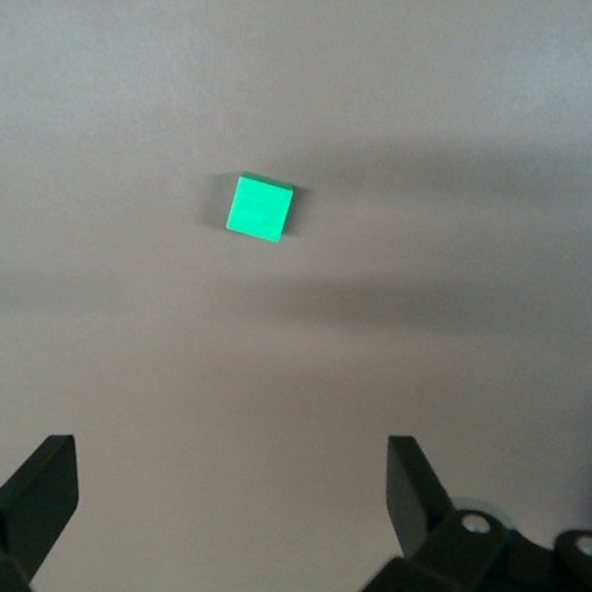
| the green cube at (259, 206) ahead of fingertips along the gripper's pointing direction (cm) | 19.6 |
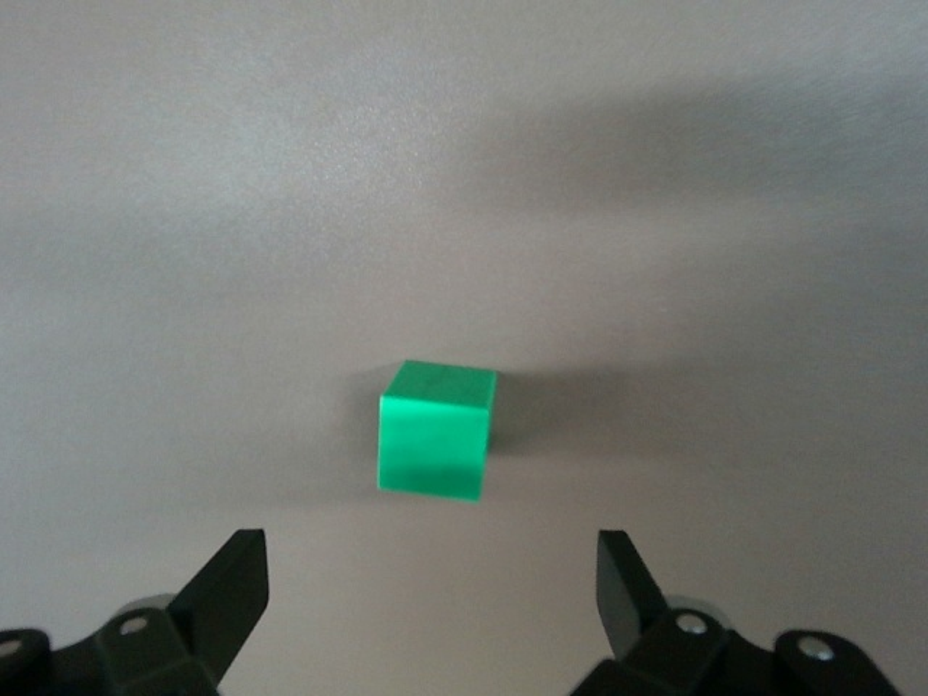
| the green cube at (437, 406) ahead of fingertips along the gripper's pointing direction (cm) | 1.7 |
